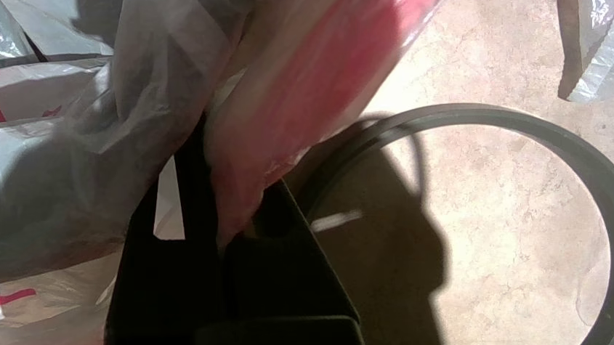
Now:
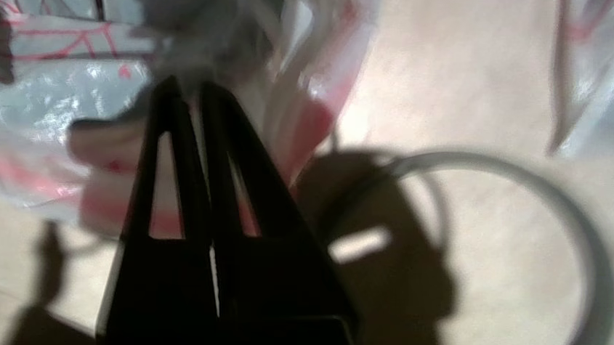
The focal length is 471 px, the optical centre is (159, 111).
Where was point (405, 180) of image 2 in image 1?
[393, 144]
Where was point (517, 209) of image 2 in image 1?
[528, 165]
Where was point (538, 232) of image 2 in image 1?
[553, 190]
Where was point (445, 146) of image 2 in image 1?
[435, 97]
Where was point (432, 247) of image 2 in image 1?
[431, 221]
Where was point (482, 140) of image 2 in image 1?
[480, 86]
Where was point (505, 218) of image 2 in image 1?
[514, 178]
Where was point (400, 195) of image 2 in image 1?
[387, 161]
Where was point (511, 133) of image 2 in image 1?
[513, 74]
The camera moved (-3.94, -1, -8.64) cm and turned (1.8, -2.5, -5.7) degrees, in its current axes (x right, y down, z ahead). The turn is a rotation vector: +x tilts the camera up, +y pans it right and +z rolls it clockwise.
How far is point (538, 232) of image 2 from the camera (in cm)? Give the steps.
Same point in image 1: (553, 190)
Lens distortion: small
Corrected for the turn = (553, 190) rotated by (-1.8, 2.5, 5.7) degrees = (581, 250)
Disparity in x = 581 − 538 = 43 px
Pixels from centre = 581 − 159 = 422 px
Depth = (focal length × move right − pixels from centre × move ahead) / disparity = (471 × (-3.94) − 422 × (-8.64)) / 43 = (-1855.74 − (-3646.08)) / 43 = 1790.34 / 43 = 41.6 cm
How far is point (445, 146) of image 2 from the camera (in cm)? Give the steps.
Same point in image 1: (435, 97)
Lens distortion: small
Corrected for the turn = (435, 97) rotated by (-1.8, 2.5, 5.7) degrees = (463, 141)
Disparity in x = 463 − 445 = 18 px
Pixels from centre = 463 − 159 = 304 px
Depth = (focal length × move right − pixels from centre × move ahead) / disparity = (471 × (-3.94) − 304 × (-8.64)) / 18 = (-1855.74 − (-2626.56)) / 18 = 770.82 / 18 = 42.8 cm
